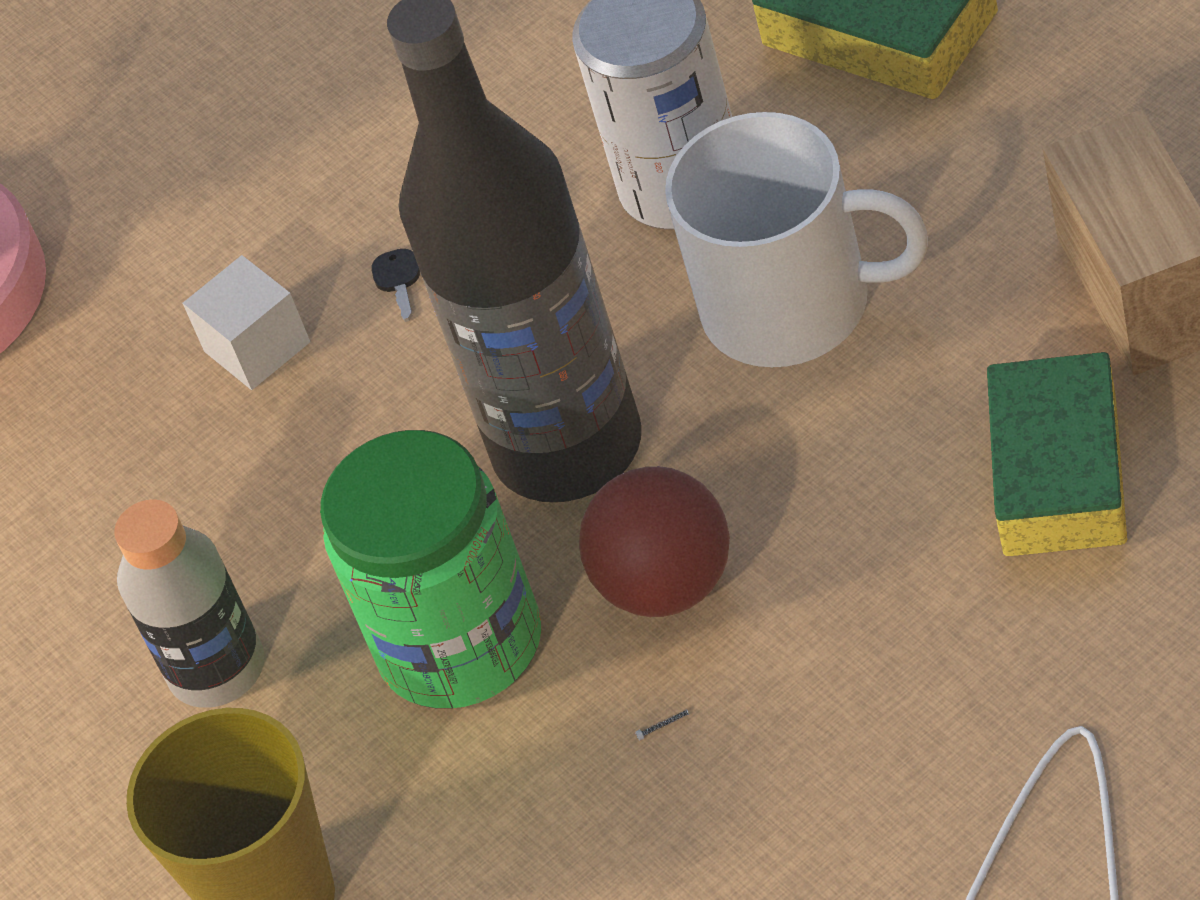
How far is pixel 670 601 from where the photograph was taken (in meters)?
1.78

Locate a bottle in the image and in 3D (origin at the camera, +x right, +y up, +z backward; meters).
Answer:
[509, 275], at (-0.041, 0.078, -1.736)

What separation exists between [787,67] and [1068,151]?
0.21m

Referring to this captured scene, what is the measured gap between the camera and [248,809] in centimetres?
175.5

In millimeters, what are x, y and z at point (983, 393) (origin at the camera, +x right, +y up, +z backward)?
(184, 27, -1856)

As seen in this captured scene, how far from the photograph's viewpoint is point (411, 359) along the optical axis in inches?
76.42

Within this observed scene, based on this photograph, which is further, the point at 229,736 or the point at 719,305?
the point at 719,305

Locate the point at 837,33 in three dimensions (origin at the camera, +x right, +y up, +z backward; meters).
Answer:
(0.121, 0.212, -1.976)

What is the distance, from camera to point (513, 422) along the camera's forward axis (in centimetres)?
182.1

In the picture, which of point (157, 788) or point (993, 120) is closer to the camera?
point (157, 788)

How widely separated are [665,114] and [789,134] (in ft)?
0.20

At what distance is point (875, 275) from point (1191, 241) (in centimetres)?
16.4

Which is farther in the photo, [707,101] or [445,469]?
[707,101]

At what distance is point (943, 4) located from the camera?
1963 millimetres

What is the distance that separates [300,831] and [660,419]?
0.31 m

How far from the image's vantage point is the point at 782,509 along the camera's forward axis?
1839 millimetres

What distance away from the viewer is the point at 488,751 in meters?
1.79

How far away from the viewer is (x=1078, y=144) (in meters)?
1.85

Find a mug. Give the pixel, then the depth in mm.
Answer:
(790, 271), 1837 mm
